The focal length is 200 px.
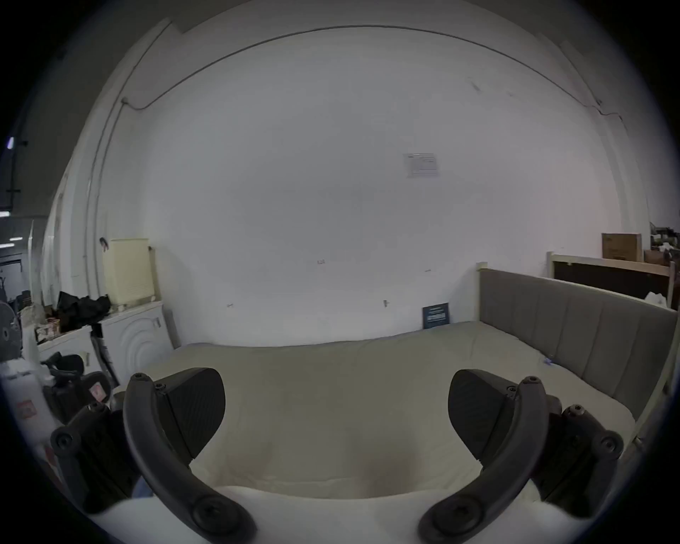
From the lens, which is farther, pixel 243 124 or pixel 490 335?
pixel 243 124

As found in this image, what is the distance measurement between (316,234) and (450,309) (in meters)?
0.94

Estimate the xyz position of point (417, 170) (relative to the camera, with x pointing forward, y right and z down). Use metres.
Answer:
(1.072, 0.470, -0.624)

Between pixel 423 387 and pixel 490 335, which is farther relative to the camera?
pixel 490 335

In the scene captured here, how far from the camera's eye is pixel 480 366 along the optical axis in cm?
59.5

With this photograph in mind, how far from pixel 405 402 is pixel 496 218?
1.29 m

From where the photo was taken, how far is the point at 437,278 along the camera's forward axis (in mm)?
1122

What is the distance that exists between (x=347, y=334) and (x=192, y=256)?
44.96 inches

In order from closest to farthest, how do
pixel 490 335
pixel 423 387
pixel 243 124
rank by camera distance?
1. pixel 423 387
2. pixel 490 335
3. pixel 243 124

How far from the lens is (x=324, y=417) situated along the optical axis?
0.53m

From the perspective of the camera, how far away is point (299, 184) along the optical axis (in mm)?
1081

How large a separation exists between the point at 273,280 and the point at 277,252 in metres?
0.16

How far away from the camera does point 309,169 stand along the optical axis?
3.520ft

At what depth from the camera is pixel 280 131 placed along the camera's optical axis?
3.423ft

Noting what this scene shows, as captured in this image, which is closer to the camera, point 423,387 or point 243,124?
point 423,387

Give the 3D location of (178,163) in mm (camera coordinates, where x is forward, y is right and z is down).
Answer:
(1045, -1220, -820)

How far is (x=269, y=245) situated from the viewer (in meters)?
1.11

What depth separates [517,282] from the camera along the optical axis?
63.8 centimetres

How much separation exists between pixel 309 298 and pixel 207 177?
1.07 m

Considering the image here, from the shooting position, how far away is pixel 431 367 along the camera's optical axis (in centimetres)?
70.4

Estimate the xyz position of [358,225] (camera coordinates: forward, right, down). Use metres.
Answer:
(1.103, 0.101, -0.263)

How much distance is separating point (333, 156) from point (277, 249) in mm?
645

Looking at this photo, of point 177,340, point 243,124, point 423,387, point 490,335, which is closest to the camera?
point 423,387
